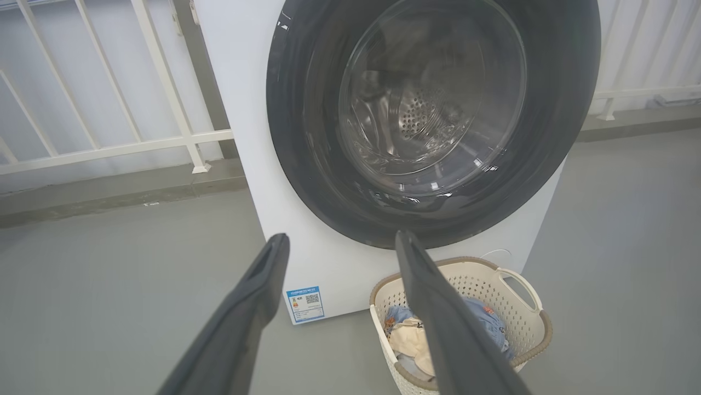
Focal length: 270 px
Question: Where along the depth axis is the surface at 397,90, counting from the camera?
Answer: approx. 423 millimeters

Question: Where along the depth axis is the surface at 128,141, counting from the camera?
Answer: approx. 1016 millimeters

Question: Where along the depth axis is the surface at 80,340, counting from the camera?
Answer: approx. 583 millimeters

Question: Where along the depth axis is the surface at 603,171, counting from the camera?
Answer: approx. 1111 millimeters

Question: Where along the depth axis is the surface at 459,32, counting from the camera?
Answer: approx. 379 millimeters

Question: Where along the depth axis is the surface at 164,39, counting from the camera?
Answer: approx. 880 millimeters

